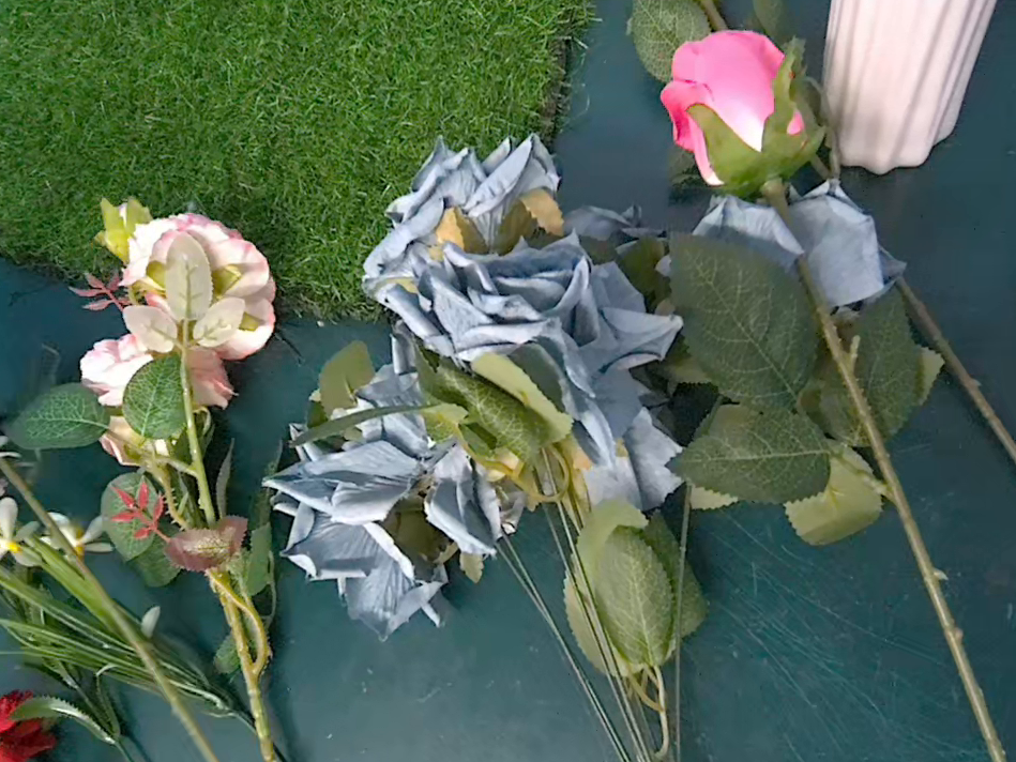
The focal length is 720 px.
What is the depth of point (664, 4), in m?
0.365
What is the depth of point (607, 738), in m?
0.300
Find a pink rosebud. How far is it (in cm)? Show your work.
Position in the image: (725, 70)
Edge pixels: (663, 89), (769, 117)
Size in pixels = sqrt((769 - 663)**2 + (117 - 89)**2) = 110 px
Actual size ~ 4.3 cm
Depth = focal length * actual size / size in pixels = 720 * 4.3 / 110 = 28.1 cm
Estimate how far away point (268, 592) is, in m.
0.362
